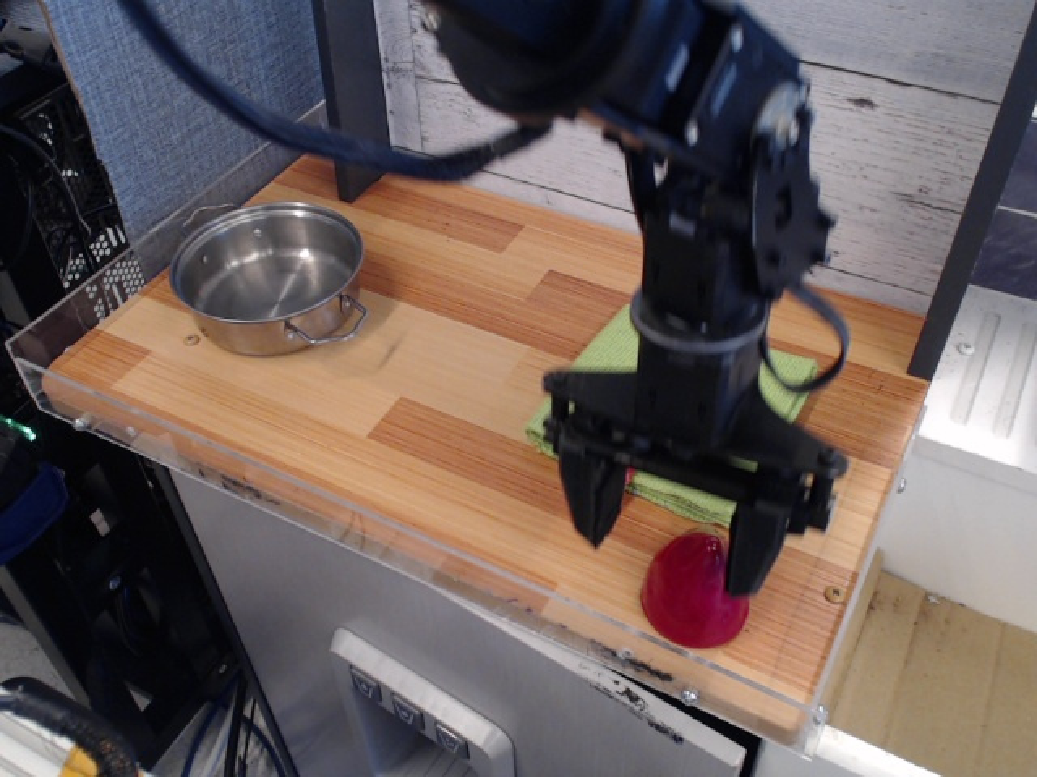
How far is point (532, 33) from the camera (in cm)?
17.1
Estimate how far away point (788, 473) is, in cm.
31.8
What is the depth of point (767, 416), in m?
0.323
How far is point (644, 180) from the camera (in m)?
0.279
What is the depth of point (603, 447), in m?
0.341
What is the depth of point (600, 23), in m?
0.174
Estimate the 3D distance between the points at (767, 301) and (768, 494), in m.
0.071
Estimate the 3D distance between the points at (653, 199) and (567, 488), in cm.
11.8
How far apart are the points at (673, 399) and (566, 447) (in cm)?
4.9
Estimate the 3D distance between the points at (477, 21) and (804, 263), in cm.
15.2
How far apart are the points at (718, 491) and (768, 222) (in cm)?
10.8
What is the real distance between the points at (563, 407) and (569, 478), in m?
0.026
